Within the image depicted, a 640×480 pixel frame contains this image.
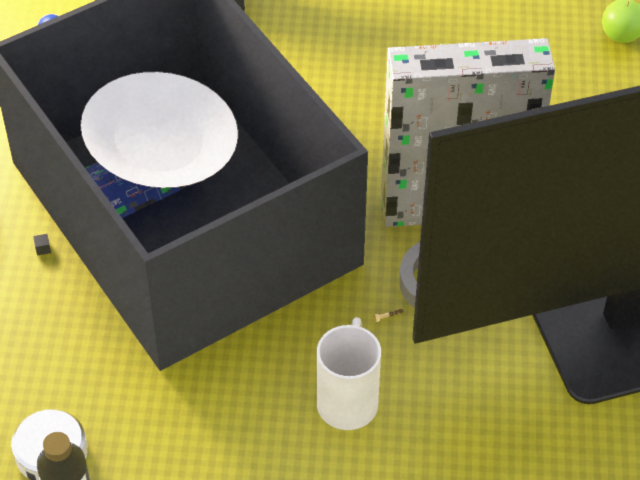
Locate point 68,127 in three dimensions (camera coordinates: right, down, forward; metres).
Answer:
(-0.339, -0.151, 2.199)

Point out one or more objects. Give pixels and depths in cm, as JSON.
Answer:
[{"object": "block", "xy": [42, 244], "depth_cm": 208.8}, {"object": "bottle", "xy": [61, 459], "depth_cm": 177.7}]

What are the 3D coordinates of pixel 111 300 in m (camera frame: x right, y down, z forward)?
(-0.262, 0.076, 2.049)

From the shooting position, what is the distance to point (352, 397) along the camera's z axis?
6.183ft

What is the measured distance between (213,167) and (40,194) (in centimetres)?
26.0

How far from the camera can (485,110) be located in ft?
6.46

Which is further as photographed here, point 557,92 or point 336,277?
point 557,92

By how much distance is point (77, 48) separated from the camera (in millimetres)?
2105

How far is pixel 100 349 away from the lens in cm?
201.1

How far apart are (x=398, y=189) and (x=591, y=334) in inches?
11.89

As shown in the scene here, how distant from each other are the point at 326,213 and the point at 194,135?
0.23 m

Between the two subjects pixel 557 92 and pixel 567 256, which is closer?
pixel 567 256

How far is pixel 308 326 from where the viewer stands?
2.03m

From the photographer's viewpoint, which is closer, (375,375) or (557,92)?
(375,375)

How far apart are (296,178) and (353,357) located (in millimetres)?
304

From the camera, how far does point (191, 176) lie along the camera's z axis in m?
2.01

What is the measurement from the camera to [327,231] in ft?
6.53

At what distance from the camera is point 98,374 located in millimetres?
1988
